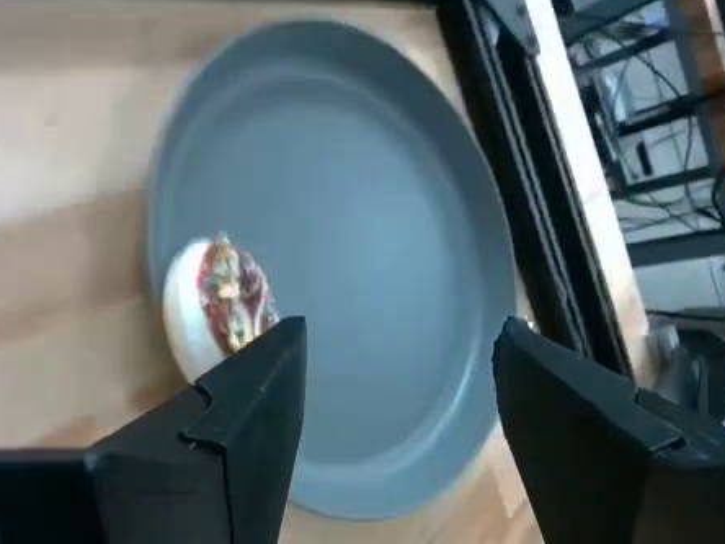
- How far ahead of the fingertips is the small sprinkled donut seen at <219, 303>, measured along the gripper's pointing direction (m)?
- around 0.037 metres
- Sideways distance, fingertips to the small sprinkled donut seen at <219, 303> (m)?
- 0.050 metres to the left
